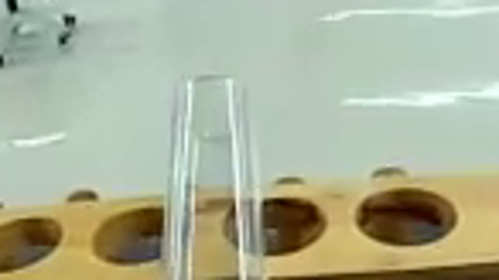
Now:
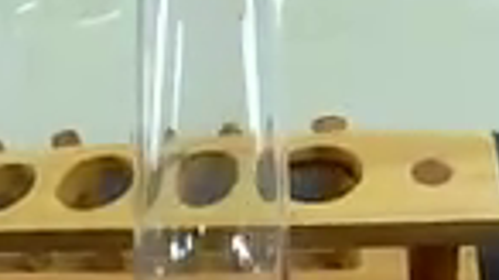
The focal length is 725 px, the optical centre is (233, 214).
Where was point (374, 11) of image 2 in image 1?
[325, 127]
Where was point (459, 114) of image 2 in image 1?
hidden
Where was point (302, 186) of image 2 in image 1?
[390, 230]
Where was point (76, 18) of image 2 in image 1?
[26, 136]
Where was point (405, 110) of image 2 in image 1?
hidden
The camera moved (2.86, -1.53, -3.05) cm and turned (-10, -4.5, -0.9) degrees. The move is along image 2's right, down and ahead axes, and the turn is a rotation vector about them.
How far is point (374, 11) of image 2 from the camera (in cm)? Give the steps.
In image 1: (325, 127)
Lens distortion: too large to triangulate
Depth ~ 213.2 cm
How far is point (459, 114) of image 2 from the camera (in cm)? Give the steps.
In image 1: hidden, so can't triangulate
Depth ~ 168.9 cm
